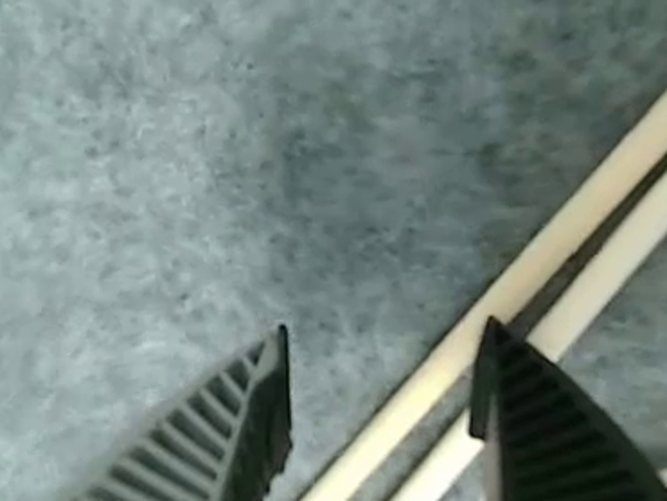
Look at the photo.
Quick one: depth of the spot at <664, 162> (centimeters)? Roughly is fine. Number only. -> 13
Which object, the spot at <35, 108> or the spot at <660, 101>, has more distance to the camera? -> spot at <35, 108>
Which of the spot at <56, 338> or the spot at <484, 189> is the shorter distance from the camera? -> spot at <484, 189>
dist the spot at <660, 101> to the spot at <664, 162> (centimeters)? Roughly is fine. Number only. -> 1
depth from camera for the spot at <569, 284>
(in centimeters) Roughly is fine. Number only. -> 13
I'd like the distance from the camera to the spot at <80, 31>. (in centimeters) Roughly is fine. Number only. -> 14
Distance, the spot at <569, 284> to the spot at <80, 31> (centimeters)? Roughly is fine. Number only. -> 9
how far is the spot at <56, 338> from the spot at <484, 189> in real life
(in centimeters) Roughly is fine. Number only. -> 9
